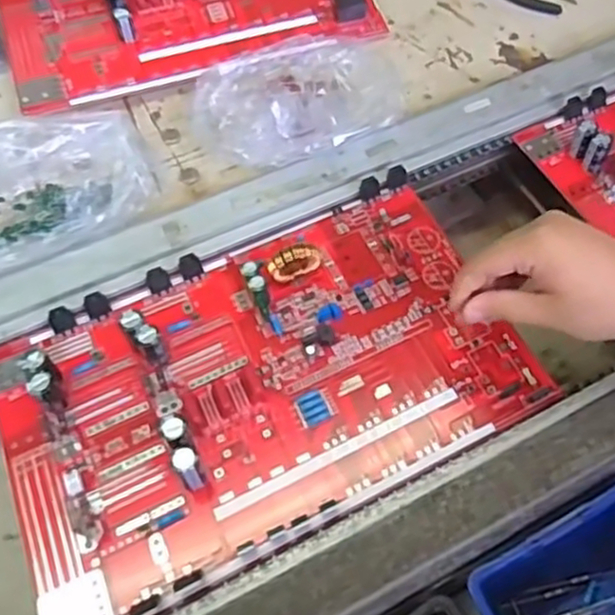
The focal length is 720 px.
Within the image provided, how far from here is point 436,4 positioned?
25.66 inches

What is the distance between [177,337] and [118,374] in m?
0.043

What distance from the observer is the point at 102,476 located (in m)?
0.449

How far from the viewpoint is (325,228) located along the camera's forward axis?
530mm

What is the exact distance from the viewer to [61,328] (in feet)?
1.616

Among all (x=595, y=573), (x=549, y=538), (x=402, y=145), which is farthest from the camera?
(x=402, y=145)

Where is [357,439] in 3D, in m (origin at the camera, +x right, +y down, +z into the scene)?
(0.031, 0.078, 0.447)

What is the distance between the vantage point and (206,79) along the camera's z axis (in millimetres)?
565

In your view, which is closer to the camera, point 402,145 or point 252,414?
point 252,414

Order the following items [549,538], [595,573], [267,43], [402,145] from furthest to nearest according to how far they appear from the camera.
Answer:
[267,43]
[402,145]
[595,573]
[549,538]

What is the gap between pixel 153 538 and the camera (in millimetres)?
430

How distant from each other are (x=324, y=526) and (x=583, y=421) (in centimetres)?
16.3

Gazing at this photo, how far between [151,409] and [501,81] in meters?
0.389

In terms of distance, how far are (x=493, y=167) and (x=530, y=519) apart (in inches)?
11.88

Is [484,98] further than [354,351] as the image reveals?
Yes

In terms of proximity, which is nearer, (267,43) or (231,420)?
(231,420)

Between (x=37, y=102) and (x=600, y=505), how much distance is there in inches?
19.88

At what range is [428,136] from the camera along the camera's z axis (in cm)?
55.5

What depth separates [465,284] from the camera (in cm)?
41.3

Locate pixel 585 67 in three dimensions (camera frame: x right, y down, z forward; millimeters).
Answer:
(239, -206, 586)

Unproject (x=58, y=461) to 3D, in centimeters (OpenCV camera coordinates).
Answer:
(-14.8, 9.0, 45.5)

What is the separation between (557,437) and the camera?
425 mm

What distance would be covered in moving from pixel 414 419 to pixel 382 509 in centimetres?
6.0
